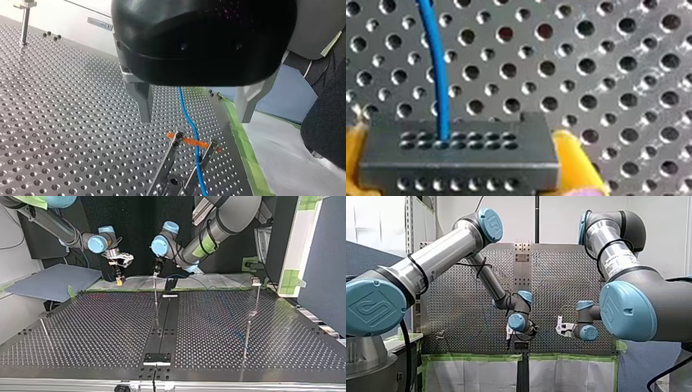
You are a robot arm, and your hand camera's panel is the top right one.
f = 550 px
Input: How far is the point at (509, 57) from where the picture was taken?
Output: 0.290 m
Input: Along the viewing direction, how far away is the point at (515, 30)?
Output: 0.285 m
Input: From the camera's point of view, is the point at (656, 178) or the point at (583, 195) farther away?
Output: The point at (656, 178)
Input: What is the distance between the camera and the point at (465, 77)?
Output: 0.296 m
